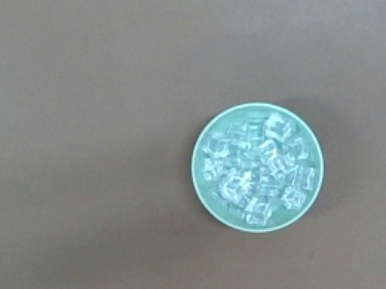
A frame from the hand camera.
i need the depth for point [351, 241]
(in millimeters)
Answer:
637 mm
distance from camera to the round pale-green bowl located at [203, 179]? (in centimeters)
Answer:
60 cm
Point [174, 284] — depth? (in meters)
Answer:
0.67 m
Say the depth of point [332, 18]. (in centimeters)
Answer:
60 cm
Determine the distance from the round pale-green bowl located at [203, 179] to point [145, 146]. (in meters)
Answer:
0.09 m
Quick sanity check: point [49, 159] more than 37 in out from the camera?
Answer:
No
